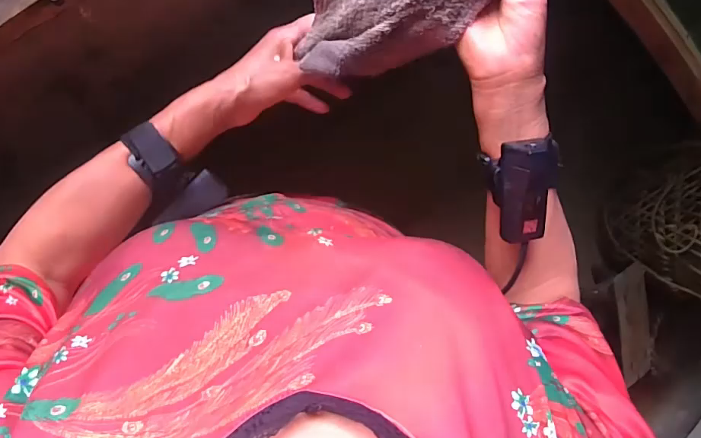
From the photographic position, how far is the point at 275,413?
0.567 feet

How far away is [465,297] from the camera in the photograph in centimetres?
25.4

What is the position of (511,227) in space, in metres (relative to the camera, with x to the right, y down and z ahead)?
(0.114, 0.009, 0.317)

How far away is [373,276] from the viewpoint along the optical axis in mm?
247

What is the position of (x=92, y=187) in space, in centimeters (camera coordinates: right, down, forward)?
(-18.5, -1.8, 30.2)

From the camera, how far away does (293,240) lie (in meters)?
0.264

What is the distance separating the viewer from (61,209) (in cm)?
28.7

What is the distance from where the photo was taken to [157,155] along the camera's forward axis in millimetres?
330

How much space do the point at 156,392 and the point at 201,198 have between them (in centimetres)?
22.8

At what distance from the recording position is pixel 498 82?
310 mm

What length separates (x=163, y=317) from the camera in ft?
0.675

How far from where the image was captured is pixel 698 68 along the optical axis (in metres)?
0.389

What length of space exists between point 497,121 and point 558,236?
4.42 inches

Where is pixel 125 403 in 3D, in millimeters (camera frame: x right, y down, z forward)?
(-88, 81, 168)
